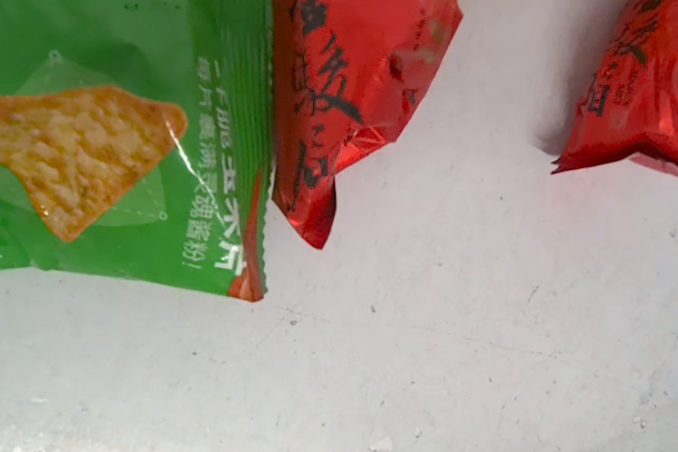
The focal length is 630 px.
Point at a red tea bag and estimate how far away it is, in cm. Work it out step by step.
Pixel: (370, 29)
Edges: (275, 81), (430, 82)
Apparent span = sqrt((430 - 275)^2 + (82 - 81)^2) = 155 px
Physical span ≈ 3.7 cm
Distance = focal length * physical span / apparent span = 630 * 3.7 / 155 = 15.0 cm
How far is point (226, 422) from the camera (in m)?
0.199
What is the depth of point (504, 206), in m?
0.222
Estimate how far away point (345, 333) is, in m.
0.209
